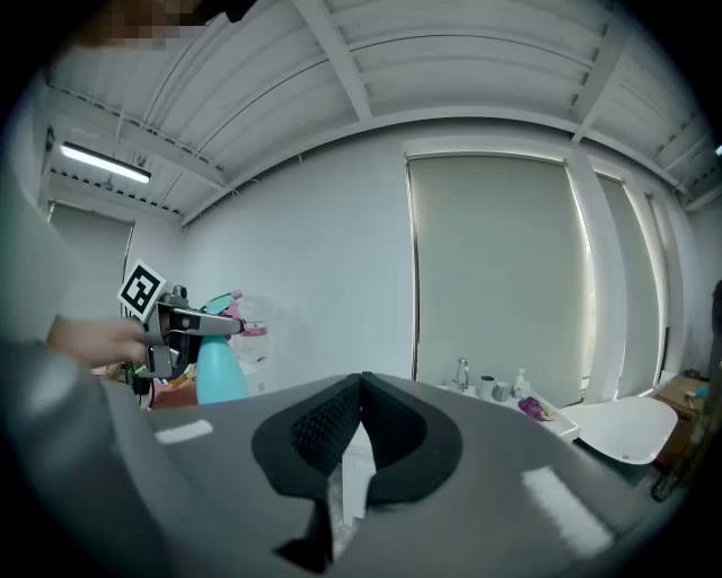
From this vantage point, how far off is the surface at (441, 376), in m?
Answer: It's about 1.01 m away.
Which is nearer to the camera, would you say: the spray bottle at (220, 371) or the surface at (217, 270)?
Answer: The spray bottle at (220, 371) is nearer the lens.
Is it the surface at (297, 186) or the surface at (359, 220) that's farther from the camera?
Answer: The surface at (297, 186) is further away.
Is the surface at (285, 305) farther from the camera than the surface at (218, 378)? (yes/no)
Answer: Yes
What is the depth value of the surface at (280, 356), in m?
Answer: Roughly 1.26 m.
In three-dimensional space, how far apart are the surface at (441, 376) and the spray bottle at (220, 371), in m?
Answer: They're about 1.19 m apart.
